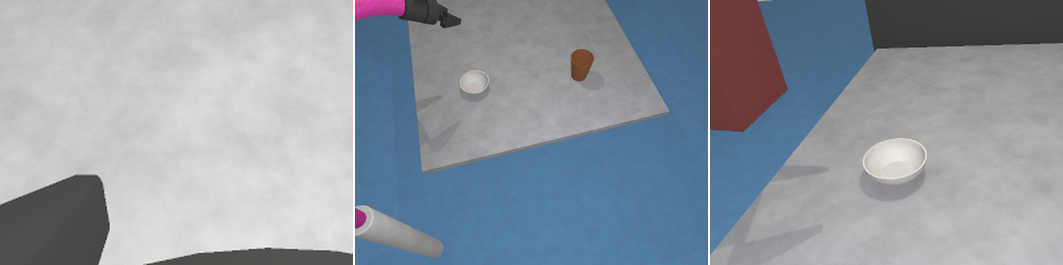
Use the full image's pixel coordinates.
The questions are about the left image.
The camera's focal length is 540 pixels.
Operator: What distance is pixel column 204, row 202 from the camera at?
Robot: about 44.2 centimeters
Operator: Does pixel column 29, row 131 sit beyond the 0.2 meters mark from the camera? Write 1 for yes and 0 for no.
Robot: 1
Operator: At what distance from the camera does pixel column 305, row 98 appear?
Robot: about 49.5 centimeters
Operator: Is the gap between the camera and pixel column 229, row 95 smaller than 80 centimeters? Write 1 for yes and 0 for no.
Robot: 1
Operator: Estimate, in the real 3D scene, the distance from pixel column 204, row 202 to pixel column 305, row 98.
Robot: about 14.4 centimeters
